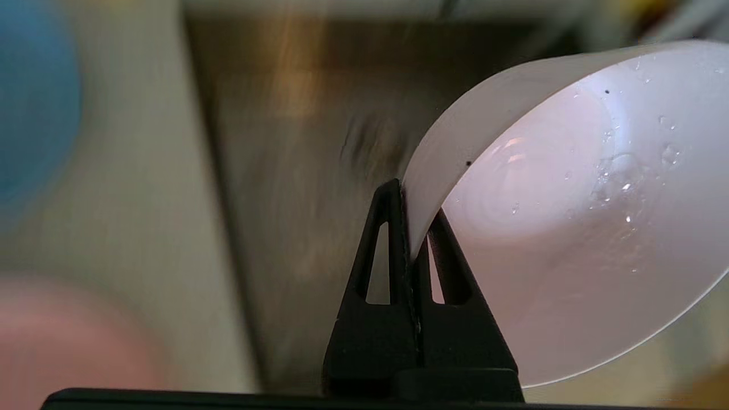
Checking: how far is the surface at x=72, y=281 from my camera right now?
approx. 9.5 in

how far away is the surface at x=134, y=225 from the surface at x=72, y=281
approx. 2.0 in

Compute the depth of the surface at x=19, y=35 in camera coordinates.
approx. 10.3 in

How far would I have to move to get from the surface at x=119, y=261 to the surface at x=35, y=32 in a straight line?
approx. 7.0 in

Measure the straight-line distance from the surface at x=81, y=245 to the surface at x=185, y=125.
approx. 4.4 in

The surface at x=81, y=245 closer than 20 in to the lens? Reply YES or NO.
YES

